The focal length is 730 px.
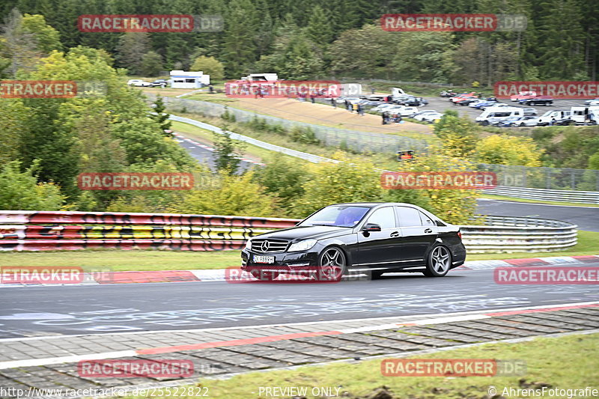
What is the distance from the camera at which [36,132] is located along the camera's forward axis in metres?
34.1

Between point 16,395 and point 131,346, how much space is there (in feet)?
6.56

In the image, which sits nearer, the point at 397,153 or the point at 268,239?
the point at 268,239

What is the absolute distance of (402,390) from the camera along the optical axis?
5.50 metres

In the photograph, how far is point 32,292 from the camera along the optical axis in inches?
457

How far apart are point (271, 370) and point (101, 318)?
12.1 feet

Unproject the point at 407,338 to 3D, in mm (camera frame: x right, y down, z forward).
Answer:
(1142, 1470, 7723)

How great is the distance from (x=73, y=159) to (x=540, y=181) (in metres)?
34.0

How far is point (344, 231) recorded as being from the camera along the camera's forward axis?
1430 centimetres

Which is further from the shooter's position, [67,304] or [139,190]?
[139,190]

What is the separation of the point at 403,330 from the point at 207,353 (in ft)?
8.08

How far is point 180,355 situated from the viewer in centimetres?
679

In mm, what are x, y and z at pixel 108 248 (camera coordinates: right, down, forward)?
(-5114, 1321, 19562)

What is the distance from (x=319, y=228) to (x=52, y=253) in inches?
304

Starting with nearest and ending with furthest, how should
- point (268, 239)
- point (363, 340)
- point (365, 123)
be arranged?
point (363, 340) < point (268, 239) < point (365, 123)

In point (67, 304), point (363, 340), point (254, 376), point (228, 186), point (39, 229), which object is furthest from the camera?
point (228, 186)

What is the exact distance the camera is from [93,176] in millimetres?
33219

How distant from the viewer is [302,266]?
44.4 ft

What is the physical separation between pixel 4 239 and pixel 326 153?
152ft

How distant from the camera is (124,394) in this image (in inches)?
210

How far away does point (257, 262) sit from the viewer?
13883 mm

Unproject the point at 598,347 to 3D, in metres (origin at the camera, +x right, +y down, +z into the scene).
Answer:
(2.84, 1.41, 6.94)
